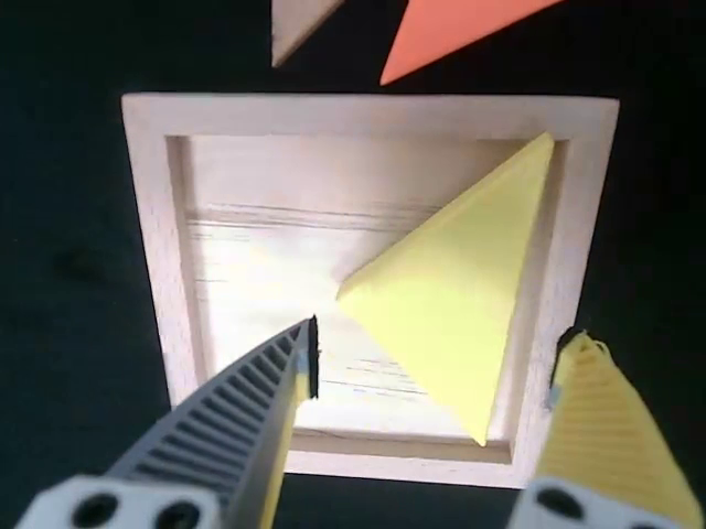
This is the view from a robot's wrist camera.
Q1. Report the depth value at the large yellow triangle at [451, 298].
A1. 0.135 meters

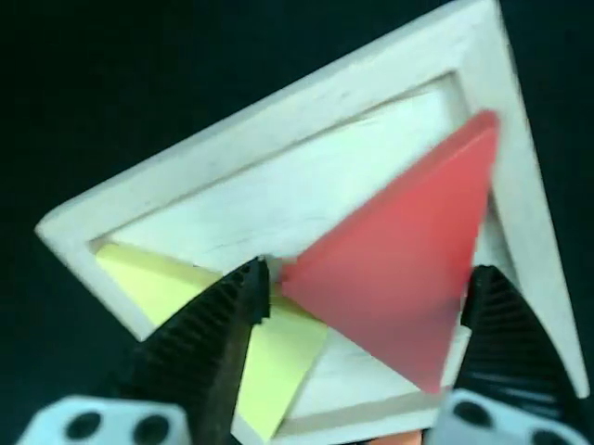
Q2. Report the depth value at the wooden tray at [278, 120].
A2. 0.095 meters

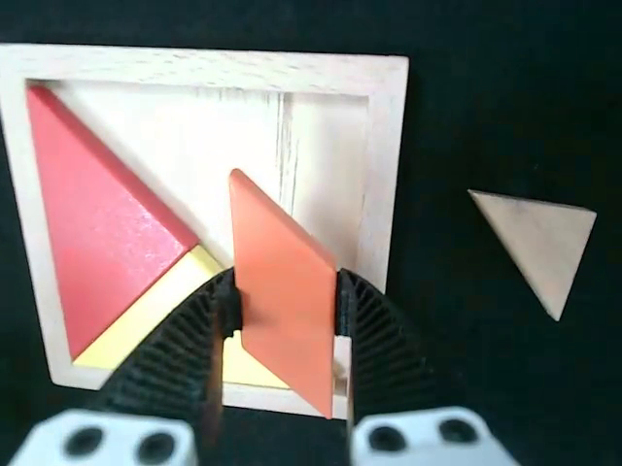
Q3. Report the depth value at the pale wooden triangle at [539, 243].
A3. 0.129 meters

